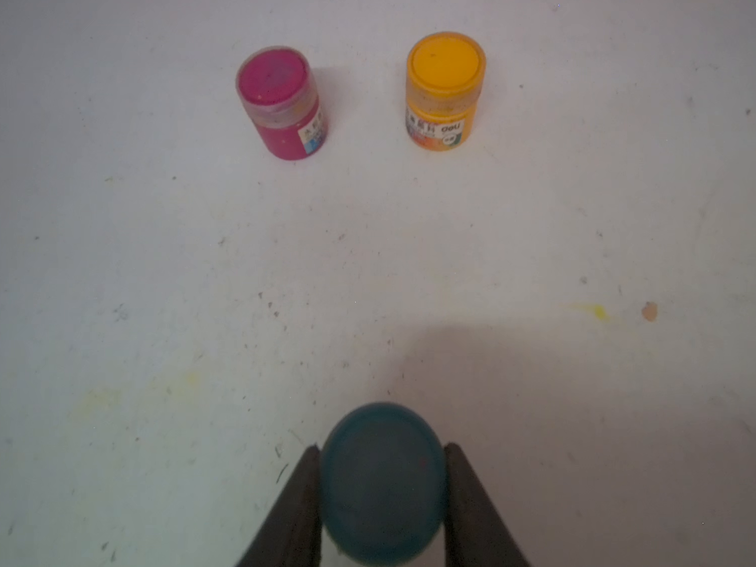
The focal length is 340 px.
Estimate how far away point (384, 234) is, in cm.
15.2
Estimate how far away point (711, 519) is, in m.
0.111
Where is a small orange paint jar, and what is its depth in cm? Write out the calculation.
Location: (447, 57)
Opposite edges: (406, 89), (480, 92)
Size in the image = sqrt((480 - 406)**2 + (92 - 89)**2) = 74 px
Real size ~ 3.0 cm
Distance from the camera = focal length * real size / size in the image = 340 * 3.0 / 74 = 13.8 cm
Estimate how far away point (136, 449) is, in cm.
12.9
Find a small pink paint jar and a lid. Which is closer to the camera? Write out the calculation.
Small pink paint jar: pixel (273, 80), depth ~ 14.1 cm
Lid: pixel (384, 461), depth ~ 8.1 cm
Comparison: 8.1 < 14.1
Closer: lid
